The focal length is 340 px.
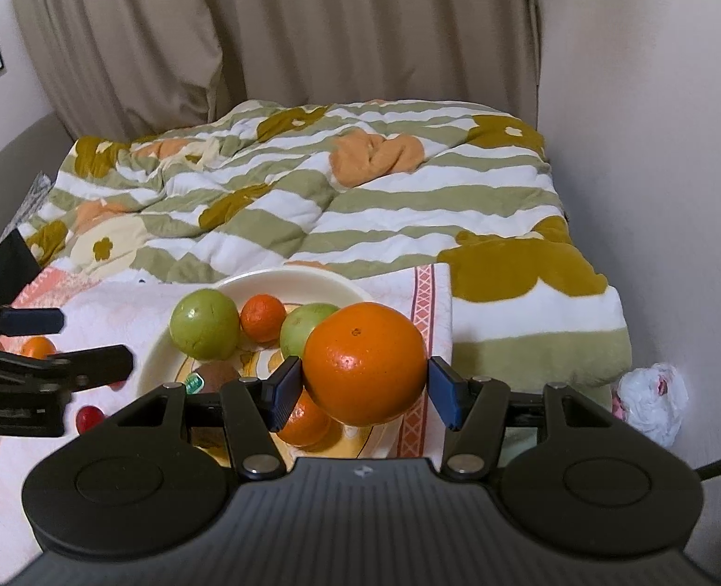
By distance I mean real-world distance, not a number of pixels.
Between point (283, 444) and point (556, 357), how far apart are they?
29.6cm

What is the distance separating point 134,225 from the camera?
2.399 ft

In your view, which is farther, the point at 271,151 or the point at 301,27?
the point at 301,27

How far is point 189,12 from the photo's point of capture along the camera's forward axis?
814 mm

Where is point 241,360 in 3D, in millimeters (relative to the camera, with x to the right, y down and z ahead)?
(-93, 53, 259)

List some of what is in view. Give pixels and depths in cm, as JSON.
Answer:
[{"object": "plate", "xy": [292, 280], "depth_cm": 27.5}]

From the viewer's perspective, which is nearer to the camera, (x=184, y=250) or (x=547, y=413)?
(x=547, y=413)

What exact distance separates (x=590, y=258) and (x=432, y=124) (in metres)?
0.56

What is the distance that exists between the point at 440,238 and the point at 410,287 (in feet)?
0.80

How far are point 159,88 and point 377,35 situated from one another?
34.83 inches

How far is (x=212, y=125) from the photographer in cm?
108.0

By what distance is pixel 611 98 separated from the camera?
20.23 inches

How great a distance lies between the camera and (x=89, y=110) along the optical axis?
44.02 inches

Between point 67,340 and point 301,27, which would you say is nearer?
point 67,340

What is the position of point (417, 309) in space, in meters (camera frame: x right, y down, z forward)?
(0.046, 0.013, 0.277)

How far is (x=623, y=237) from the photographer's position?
585 mm

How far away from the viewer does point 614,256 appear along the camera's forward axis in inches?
24.93

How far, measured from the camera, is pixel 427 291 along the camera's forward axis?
0.960 feet
